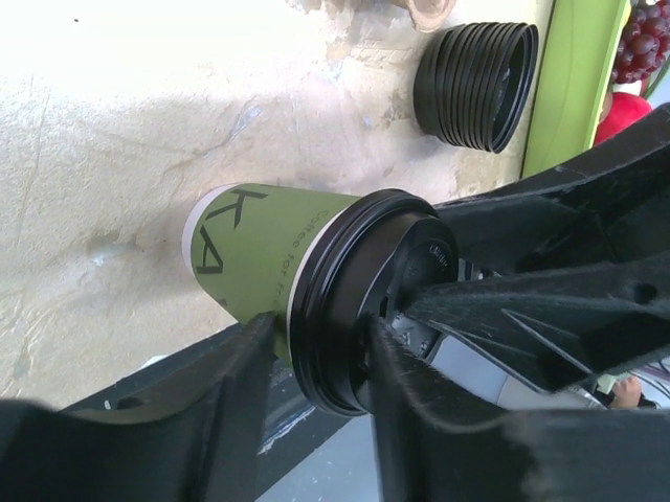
What margin of depth does pixel (374, 29) have over the black lid at (351, 303)? 13.4 cm
So which is further, pixel (501, 39) or pixel (468, 164)? Pixel (468, 164)
How far off is pixel (488, 363) from whoever took this picture? 65.3 cm
From the camera's point of view, how much farther is pixel (134, 118) than pixel (243, 451)? 7.8 cm
At what distance from the camera does pixel (396, 349) appear? 10.6 cm
How far is pixel (468, 164) to the black lid at (351, 303)? 33.6 cm
